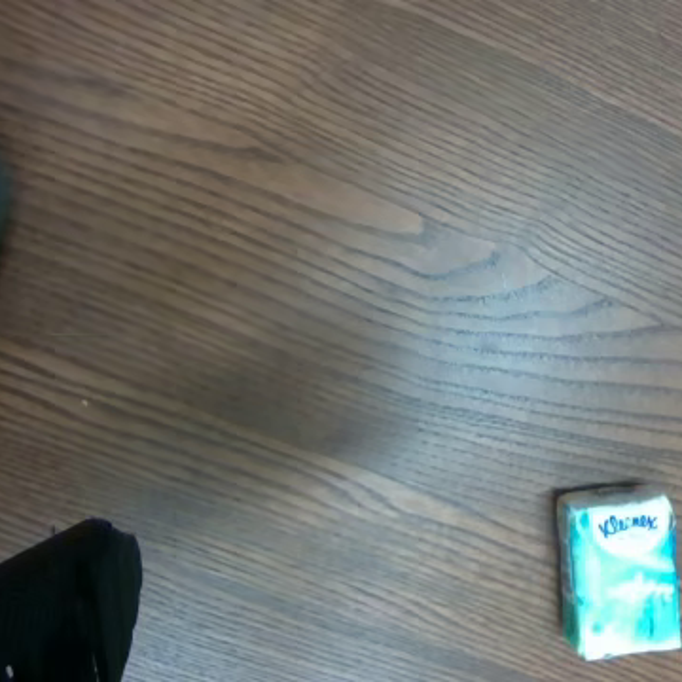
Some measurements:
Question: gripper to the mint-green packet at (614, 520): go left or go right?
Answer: Right

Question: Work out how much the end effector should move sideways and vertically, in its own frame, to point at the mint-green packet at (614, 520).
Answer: 9.0 cm to the right; 12.7 cm down

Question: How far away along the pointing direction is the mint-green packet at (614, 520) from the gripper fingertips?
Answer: 14.9 cm

